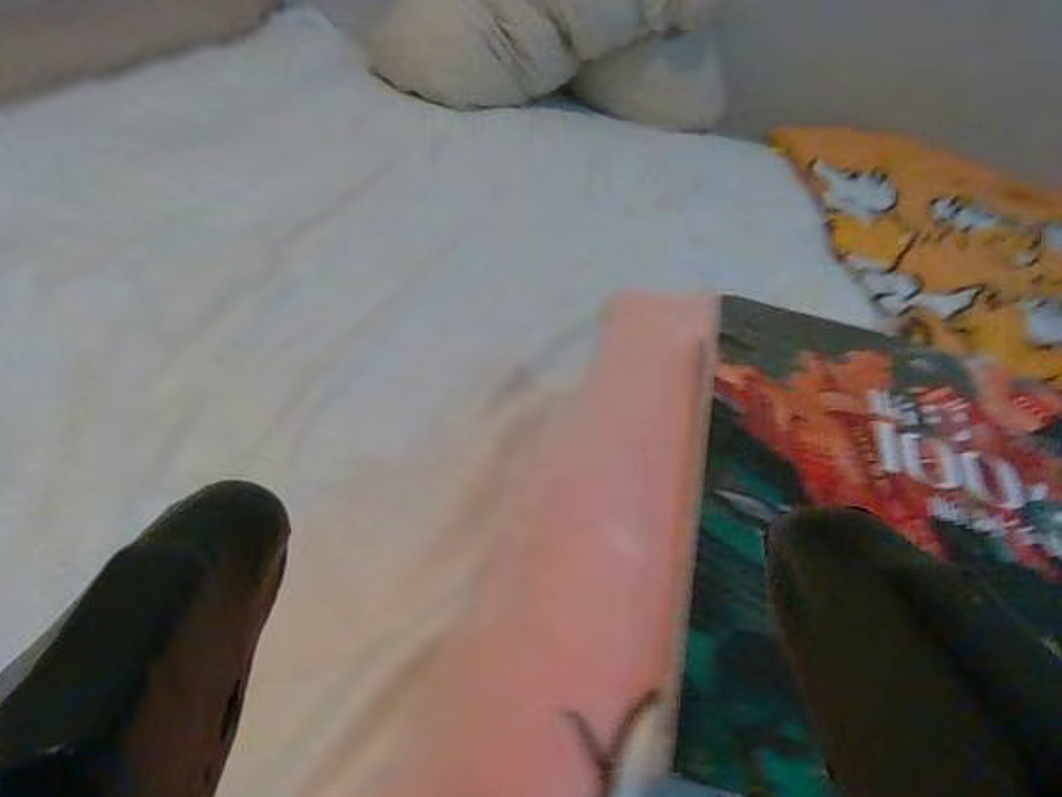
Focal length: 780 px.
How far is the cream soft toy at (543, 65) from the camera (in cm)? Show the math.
Actual span ≈ 44.7 cm
Endpoints: (373, 65), (719, 65)
Span in the image = 719 - 373 = 346 px
Distance from the camera = focal length · actual span / span in the image = 780 · 44.7 / 346 = 100.8 cm
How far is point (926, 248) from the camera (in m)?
0.801
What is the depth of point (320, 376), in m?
0.451
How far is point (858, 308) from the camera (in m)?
0.669
